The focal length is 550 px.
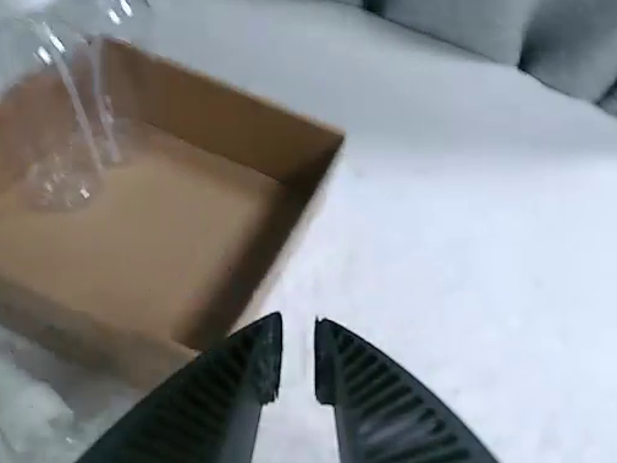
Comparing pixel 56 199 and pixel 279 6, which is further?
pixel 279 6

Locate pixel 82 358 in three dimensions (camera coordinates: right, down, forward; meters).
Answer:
(-0.095, 0.054, 0.233)

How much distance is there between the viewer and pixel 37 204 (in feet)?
0.942

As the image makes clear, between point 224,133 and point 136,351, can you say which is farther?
point 224,133

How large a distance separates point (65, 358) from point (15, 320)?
0.085 feet

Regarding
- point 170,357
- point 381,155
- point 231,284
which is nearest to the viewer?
point 170,357

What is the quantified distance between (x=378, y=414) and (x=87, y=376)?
0.178 meters

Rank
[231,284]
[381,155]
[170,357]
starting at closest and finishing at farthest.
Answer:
[170,357], [231,284], [381,155]

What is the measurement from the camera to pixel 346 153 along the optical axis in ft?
1.207

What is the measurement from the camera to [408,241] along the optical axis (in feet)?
1.073

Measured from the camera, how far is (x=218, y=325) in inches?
10.38

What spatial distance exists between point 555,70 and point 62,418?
0.409m

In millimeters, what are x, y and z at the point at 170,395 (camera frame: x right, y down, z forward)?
(-26, 31, 104)

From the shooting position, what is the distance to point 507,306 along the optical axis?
12.23 inches

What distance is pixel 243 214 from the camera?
311mm

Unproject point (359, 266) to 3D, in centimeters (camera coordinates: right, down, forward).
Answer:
(2.9, 2.0, 30.7)

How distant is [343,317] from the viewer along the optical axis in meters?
0.283

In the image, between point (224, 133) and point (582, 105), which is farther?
point (582, 105)

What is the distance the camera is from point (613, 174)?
16.20 inches

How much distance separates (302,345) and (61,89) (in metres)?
0.184

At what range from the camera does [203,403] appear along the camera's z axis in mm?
102

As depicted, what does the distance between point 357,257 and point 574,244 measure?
0.151 metres

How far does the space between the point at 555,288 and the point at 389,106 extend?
0.175 meters
